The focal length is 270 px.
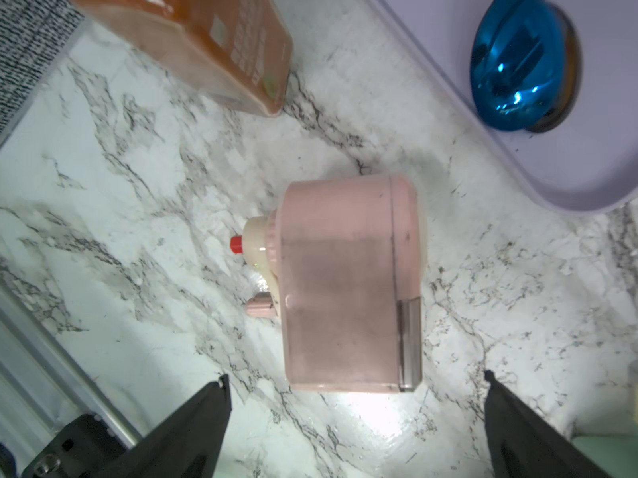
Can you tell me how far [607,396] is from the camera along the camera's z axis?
0.135 m

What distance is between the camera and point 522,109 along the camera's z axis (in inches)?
4.83

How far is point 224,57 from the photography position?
110mm

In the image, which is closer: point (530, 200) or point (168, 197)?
point (530, 200)

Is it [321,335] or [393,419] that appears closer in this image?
[321,335]

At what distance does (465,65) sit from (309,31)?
8.7 centimetres

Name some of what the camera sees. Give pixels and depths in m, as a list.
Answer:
- jar (206, 49): 0.104 m
- bench (123, 207): 0.189 m

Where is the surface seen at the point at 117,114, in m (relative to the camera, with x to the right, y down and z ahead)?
(-0.123, -0.072, 0.183)

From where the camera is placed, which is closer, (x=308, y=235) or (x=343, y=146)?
(x=308, y=235)

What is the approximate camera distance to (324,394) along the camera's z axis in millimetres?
172

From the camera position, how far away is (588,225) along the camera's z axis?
5.12 inches

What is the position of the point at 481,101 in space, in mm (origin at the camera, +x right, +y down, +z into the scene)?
(84, -66, 130)

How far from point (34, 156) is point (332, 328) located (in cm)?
22.6

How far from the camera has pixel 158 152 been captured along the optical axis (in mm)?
180

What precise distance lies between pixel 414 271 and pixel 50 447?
0.252 meters

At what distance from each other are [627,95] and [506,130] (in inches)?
2.49

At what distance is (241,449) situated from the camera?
189mm

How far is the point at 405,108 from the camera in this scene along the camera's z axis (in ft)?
0.476
